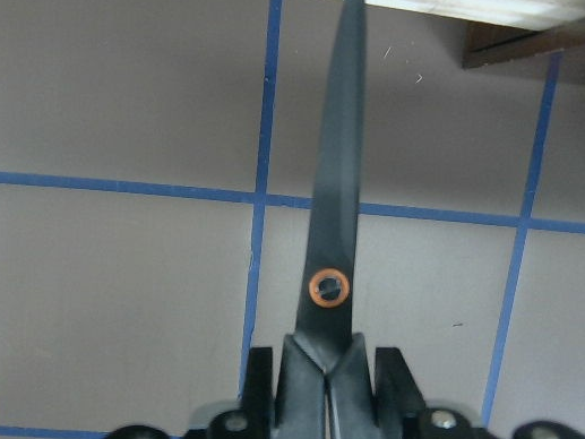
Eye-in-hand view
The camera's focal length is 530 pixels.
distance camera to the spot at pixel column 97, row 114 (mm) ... 431
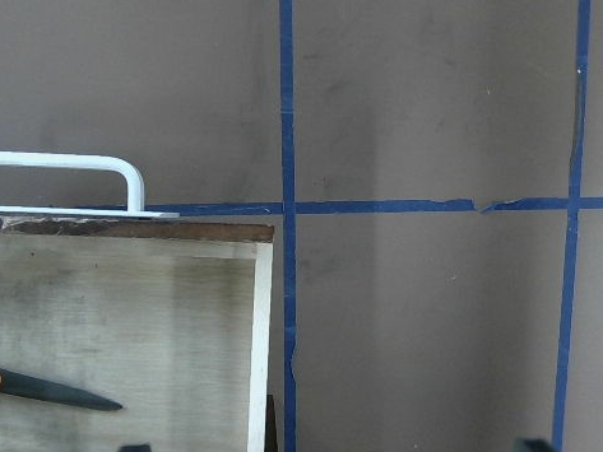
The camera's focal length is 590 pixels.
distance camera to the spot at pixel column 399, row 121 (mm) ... 482
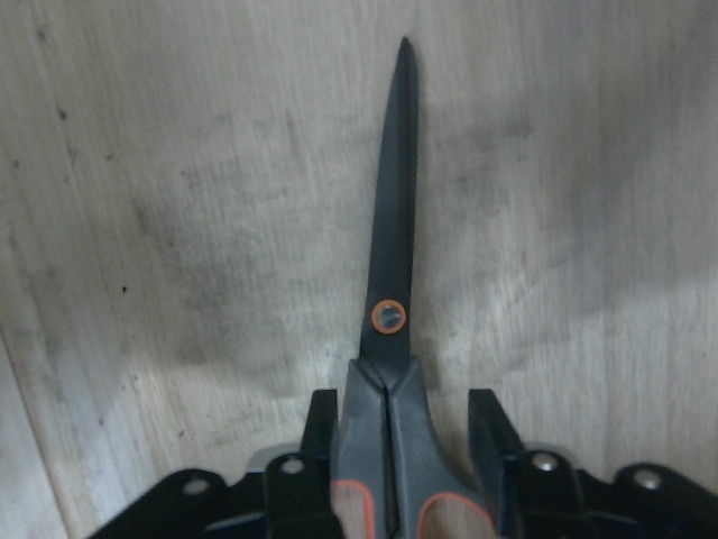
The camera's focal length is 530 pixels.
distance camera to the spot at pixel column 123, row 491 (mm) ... 152
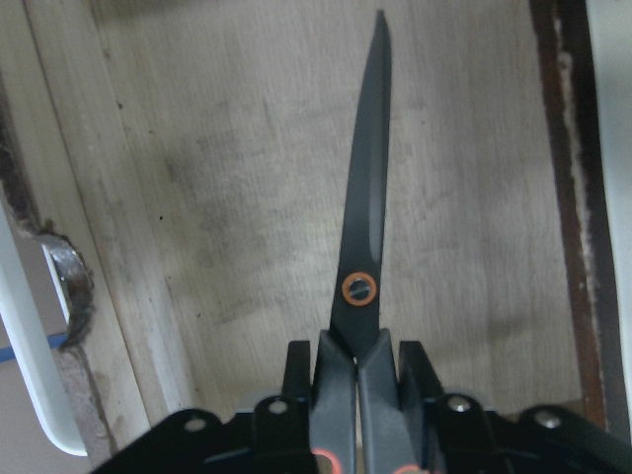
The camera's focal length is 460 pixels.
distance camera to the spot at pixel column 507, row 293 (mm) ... 232
